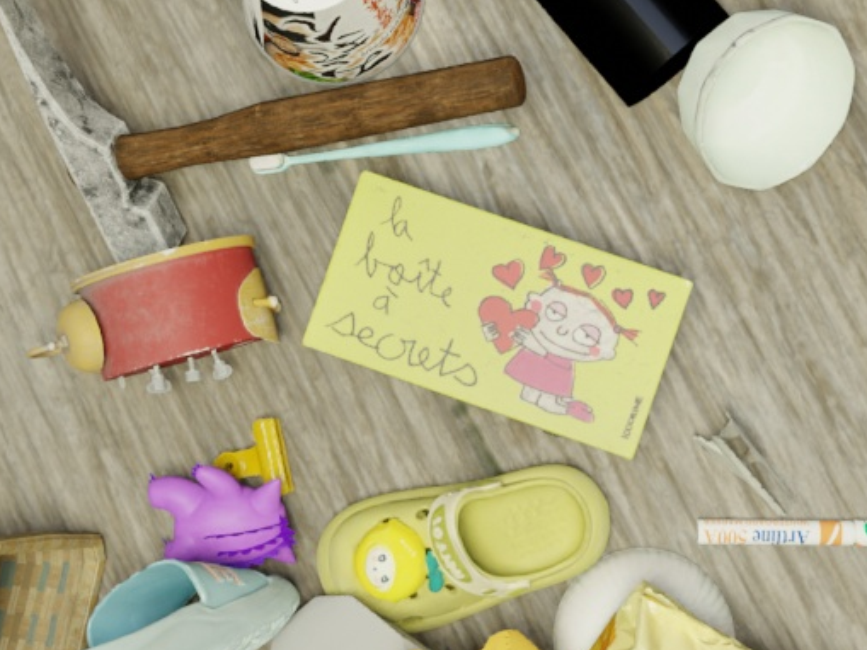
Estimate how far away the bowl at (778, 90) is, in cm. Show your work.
Edge pixels: (764, 10), (764, 190)
True size: about 11.5 cm
Size in the image = 190 - 10 = 180 px
Focal length: about 1560 px
Depth = focal length * true size / size in the image = 1560 * 11.5 / 180 = 99.7 cm
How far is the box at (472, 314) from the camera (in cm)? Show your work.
Edge pixels: (330, 255), (664, 370)
True size: about 22.5 cm
Size in the image = sqrt((664 - 330)^2 + (370 - 255)^2) = 353 px
Depth = focal length * true size / size in the image = 1560 * 22.5 / 353 = 99.4 cm
